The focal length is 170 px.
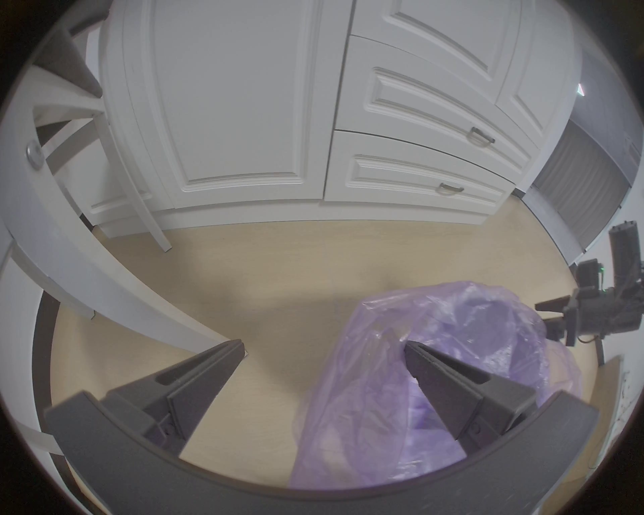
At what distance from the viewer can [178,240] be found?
0.42m

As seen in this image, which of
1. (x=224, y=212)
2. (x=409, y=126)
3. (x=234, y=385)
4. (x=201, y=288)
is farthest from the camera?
(x=224, y=212)

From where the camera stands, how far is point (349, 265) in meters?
0.43

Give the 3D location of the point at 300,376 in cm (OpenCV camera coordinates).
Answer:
(-3.9, 21.5, 27.9)

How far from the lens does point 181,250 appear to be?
1.316 feet

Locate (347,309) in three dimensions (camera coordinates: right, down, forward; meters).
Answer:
(0.057, 0.111, 0.368)

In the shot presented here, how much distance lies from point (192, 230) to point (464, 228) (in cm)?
101.4

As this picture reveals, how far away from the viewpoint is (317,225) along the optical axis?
1.658 feet

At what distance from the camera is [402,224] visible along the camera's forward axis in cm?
55.7

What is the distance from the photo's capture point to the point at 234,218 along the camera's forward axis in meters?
0.45

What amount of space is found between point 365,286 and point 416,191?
0.32m

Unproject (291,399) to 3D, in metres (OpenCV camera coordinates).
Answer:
(-0.053, 0.249, 0.253)

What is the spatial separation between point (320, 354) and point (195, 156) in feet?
1.57

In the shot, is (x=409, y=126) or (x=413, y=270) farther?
(x=413, y=270)

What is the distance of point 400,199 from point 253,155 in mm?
407

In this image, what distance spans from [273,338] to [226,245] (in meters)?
0.27

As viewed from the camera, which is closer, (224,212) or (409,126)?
(409,126)

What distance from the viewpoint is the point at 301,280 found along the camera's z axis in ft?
1.30

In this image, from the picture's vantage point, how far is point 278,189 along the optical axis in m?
0.40

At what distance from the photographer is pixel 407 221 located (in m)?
0.57

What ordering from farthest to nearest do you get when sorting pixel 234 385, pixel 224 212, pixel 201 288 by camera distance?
pixel 224 212
pixel 201 288
pixel 234 385

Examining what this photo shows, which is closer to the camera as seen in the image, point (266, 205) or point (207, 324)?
point (207, 324)

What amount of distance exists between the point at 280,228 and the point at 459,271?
0.57 metres
